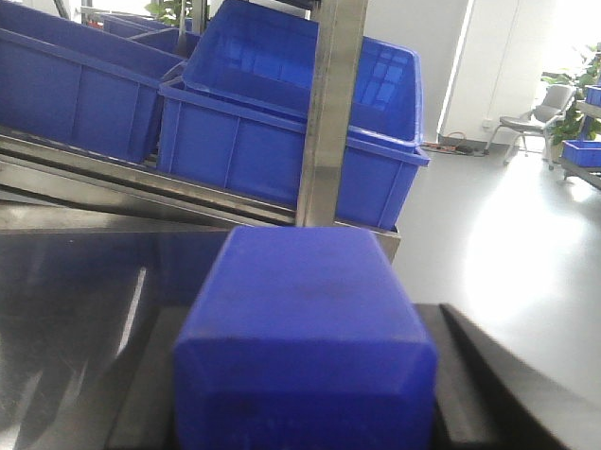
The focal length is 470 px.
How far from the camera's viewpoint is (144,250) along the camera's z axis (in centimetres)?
68.0

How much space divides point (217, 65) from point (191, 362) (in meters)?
1.009

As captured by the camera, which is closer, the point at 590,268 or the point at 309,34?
the point at 309,34

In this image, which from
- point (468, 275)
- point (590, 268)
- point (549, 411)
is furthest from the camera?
point (590, 268)

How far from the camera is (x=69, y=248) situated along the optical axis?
25.92 inches

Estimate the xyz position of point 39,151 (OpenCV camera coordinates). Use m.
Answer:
(-0.440, -0.124, 0.791)

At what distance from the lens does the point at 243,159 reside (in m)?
0.824

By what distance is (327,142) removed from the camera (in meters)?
0.736

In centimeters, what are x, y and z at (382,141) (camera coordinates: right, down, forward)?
(14.2, -14.5, 80.5)

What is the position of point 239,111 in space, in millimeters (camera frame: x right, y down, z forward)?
(-102, -193, 783)

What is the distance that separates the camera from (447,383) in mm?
86

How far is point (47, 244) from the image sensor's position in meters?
0.659

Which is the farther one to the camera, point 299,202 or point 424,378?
point 299,202

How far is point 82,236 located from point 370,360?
70.3cm

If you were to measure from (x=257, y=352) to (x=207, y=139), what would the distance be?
2.545 feet

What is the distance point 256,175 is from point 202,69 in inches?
8.93

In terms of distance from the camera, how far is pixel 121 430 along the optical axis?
74mm

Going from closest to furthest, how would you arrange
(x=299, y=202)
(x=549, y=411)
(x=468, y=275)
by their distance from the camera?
(x=549, y=411), (x=299, y=202), (x=468, y=275)

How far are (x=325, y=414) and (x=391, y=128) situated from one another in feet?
3.402

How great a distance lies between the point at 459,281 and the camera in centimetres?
226.3

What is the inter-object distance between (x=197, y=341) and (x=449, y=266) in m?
2.463

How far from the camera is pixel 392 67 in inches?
40.96

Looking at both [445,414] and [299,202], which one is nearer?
[445,414]
